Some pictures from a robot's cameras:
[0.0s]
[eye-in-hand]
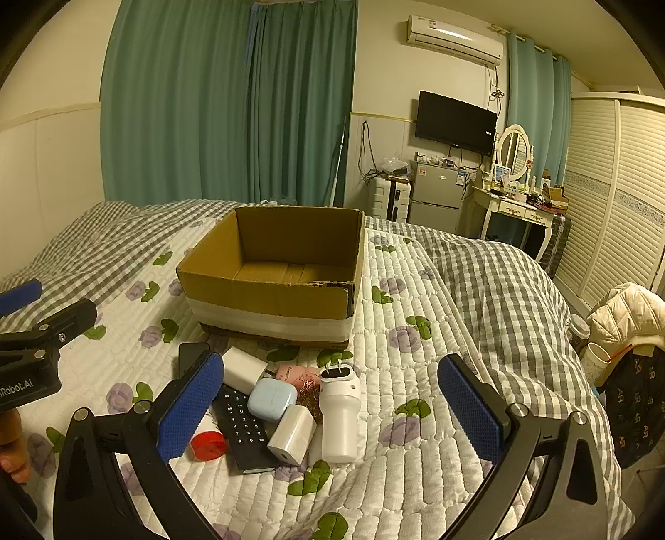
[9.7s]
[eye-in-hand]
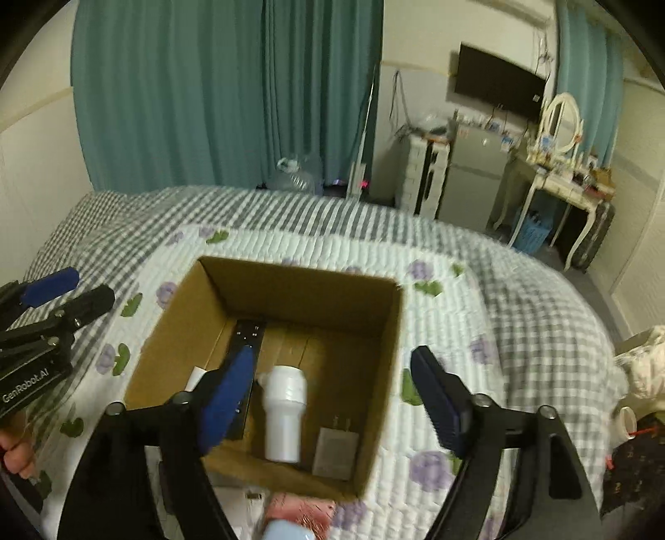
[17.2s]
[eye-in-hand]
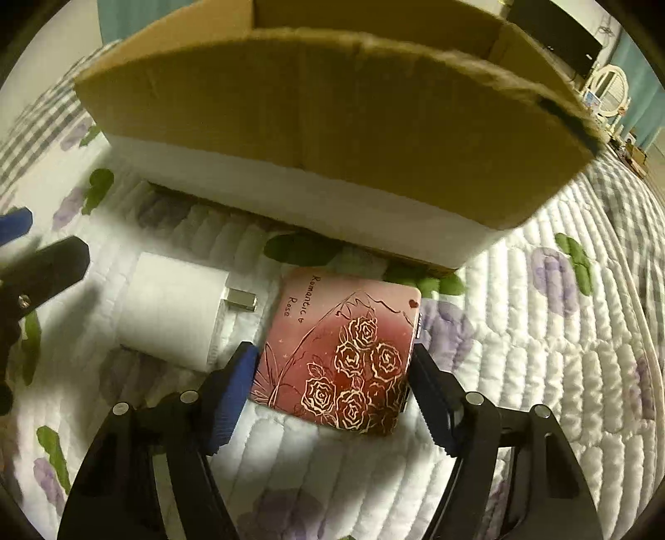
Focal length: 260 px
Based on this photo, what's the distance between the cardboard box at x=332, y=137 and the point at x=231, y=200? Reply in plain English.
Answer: As the crow flies, the cardboard box at x=332, y=137 to the point at x=231, y=200 is 0.073 m.
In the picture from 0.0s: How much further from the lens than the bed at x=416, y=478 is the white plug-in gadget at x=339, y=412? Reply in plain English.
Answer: The distance from the camera to the white plug-in gadget at x=339, y=412 minus the distance to the bed at x=416, y=478 comes out to 0.080 m.
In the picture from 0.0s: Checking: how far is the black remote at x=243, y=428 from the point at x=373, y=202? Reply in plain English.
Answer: Taking depth into account, the black remote at x=243, y=428 and the point at x=373, y=202 are 1.742 m apart.
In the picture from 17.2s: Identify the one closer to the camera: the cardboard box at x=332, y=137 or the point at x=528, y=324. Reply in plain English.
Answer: Out of the cardboard box at x=332, y=137 and the point at x=528, y=324, closest to the camera is the cardboard box at x=332, y=137.
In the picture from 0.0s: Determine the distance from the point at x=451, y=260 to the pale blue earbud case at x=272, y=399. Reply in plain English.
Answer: The actual distance between the point at x=451, y=260 and the pale blue earbud case at x=272, y=399 is close to 0.362 m.
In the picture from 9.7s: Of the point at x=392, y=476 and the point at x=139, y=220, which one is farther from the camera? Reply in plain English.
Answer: Between the point at x=139, y=220 and the point at x=392, y=476, the object deeper in the scene is the point at x=139, y=220.
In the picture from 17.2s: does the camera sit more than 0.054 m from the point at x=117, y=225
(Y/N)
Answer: Y
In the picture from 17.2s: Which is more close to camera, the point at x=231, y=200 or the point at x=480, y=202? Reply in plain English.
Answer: For the point at x=231, y=200 versus the point at x=480, y=202, closer to the camera is the point at x=480, y=202.
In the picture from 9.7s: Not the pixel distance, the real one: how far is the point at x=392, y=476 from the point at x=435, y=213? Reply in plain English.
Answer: The distance separating the point at x=392, y=476 and the point at x=435, y=213 is roughly 1.700 m.
